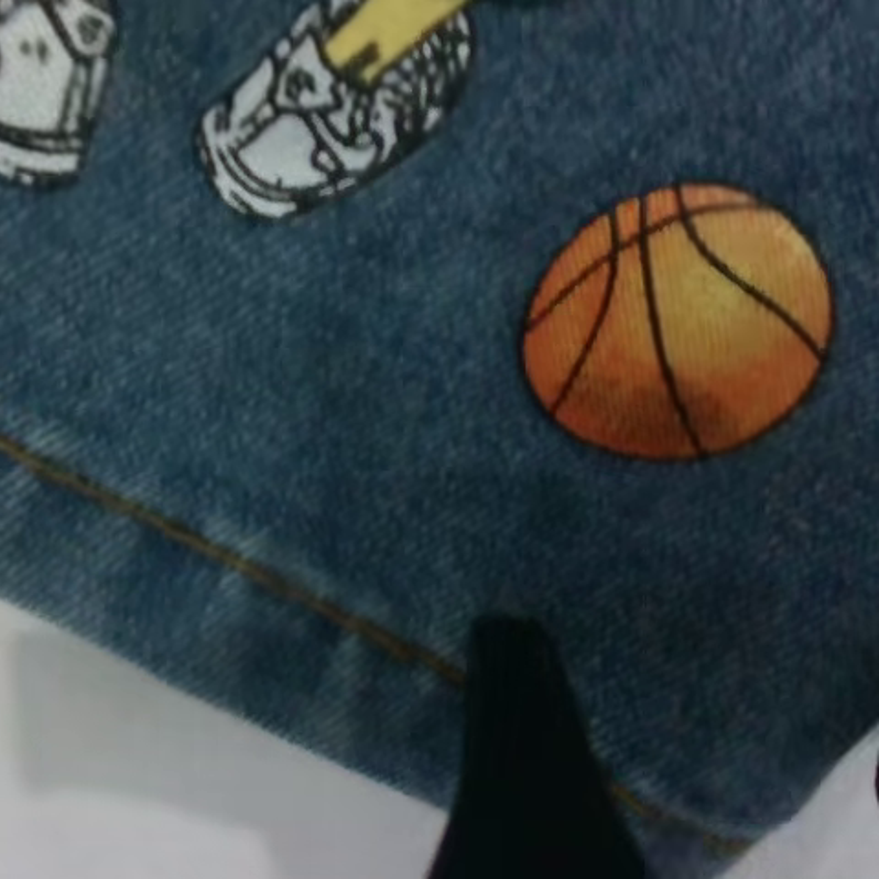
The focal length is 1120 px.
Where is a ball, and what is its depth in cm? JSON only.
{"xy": [678, 325], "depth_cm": 10.7}
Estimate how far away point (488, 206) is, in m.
0.103
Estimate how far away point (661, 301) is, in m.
0.106
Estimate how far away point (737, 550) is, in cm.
11.6
